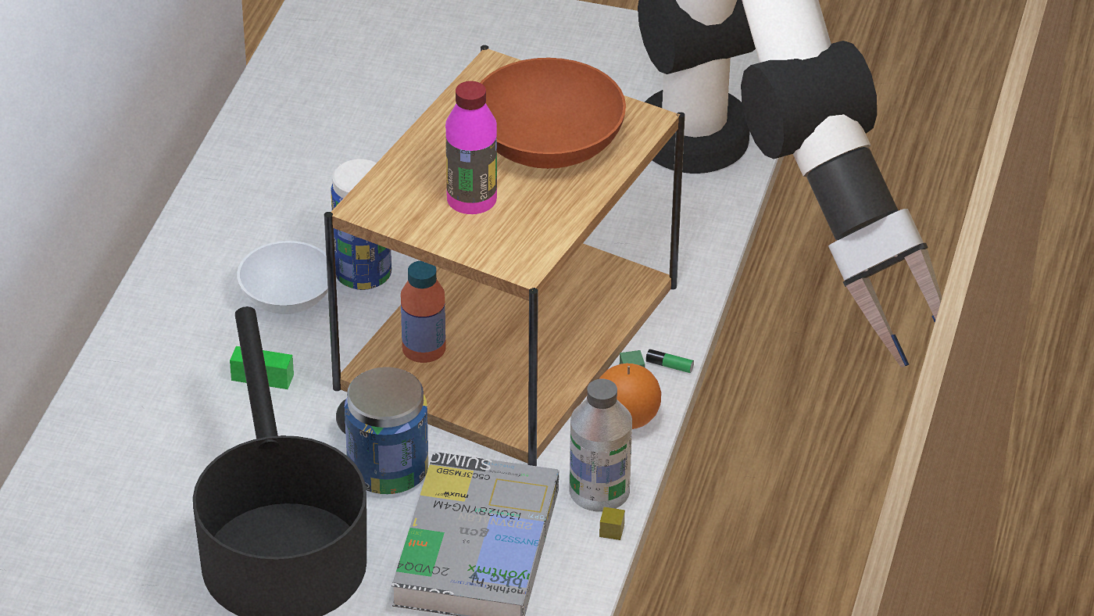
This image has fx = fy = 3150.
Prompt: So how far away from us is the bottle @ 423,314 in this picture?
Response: 10.8 feet

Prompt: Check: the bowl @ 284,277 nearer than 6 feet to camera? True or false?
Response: false

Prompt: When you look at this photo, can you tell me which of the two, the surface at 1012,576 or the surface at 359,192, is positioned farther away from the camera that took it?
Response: the surface at 1012,576

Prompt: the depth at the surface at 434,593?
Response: 10.1 feet

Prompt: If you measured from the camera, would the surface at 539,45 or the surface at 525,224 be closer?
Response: the surface at 525,224

